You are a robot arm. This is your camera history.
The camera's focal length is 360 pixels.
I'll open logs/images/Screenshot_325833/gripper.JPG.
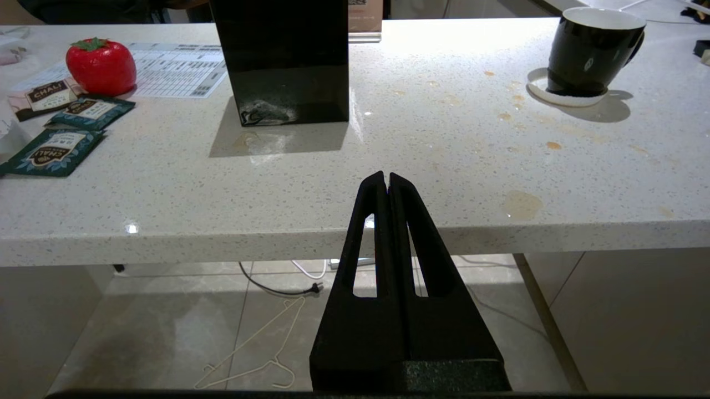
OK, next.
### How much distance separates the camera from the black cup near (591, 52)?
44 centimeters.

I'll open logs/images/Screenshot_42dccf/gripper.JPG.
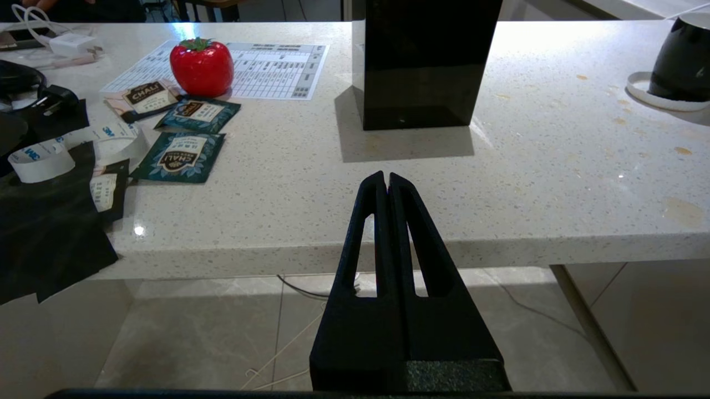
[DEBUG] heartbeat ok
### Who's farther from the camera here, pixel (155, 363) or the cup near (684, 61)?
Pixel (155, 363).

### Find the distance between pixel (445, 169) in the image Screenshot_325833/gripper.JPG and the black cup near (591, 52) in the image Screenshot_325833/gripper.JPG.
25 centimeters.

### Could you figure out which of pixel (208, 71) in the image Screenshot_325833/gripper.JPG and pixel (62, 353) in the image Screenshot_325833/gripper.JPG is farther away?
Pixel (62, 353) in the image Screenshot_325833/gripper.JPG.

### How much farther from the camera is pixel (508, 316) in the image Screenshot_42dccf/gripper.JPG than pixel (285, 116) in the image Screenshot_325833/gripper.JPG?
76 centimeters.

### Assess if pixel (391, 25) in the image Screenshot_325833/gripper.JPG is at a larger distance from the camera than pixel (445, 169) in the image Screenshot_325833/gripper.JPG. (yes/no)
Yes.

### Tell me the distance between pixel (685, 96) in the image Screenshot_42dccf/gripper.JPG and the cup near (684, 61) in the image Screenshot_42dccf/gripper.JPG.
5 centimeters.

